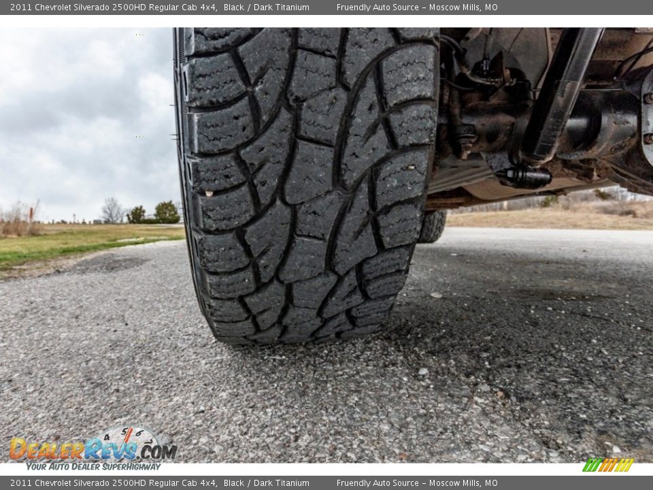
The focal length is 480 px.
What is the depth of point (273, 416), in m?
0.566
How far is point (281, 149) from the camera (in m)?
0.510
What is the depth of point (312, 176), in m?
0.525
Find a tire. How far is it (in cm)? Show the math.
Location: (303, 175)
Opposite edges: (281, 341), (322, 30)
Apparent size = √((322 - 281)² + (341 - 30)²) = 314 px
Physical size ≈ 34.0 cm
Distance from the camera = focal length × physical size / apparent size = 480 × 34.0 / 314 = 52.0 cm
